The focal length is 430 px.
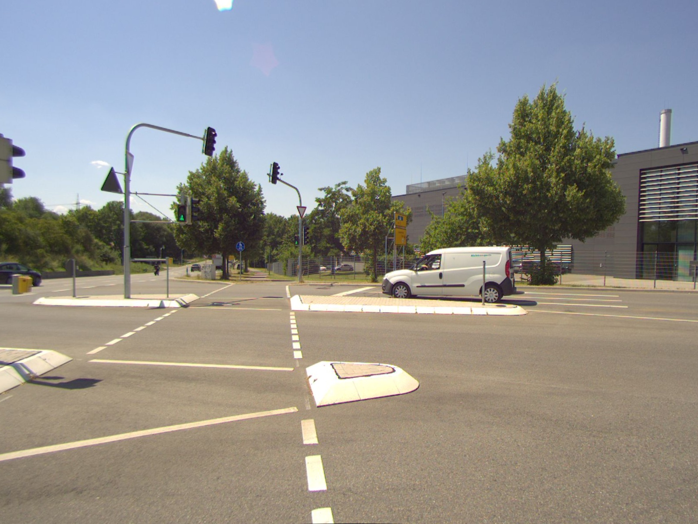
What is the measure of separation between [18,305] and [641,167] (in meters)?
46.7

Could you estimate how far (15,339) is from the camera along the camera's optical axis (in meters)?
7.35

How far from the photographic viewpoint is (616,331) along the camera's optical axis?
869 centimetres

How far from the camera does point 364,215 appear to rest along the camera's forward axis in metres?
28.3

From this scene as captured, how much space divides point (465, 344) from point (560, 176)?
52.5 feet

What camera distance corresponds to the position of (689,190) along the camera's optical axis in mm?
36916

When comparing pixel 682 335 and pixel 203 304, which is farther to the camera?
pixel 203 304

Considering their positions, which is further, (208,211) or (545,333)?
(208,211)

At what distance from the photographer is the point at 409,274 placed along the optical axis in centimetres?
1511

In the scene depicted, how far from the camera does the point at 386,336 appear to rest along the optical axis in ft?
26.1

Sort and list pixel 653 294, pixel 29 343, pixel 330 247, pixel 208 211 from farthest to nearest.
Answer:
1. pixel 330 247
2. pixel 208 211
3. pixel 653 294
4. pixel 29 343

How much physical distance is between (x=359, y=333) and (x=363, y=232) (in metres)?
21.2

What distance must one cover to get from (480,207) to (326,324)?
1550cm

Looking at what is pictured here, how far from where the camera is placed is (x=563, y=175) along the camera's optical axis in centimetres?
2023

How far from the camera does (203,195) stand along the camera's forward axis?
36819mm

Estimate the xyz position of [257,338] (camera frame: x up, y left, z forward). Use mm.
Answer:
(-1322, 1654, 7773)

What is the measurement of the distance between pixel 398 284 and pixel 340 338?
25.5 ft

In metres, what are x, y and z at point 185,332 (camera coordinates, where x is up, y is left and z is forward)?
(-1.31, 3.19, 8.39)

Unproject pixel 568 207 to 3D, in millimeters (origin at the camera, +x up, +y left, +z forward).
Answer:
(2418, -10102, 19610)

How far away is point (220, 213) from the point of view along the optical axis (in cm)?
3543

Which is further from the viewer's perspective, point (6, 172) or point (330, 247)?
point (330, 247)

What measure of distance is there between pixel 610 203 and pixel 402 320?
16301 millimetres

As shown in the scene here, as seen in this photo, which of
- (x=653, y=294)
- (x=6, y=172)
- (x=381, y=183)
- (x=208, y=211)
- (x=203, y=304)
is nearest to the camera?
(x=6, y=172)
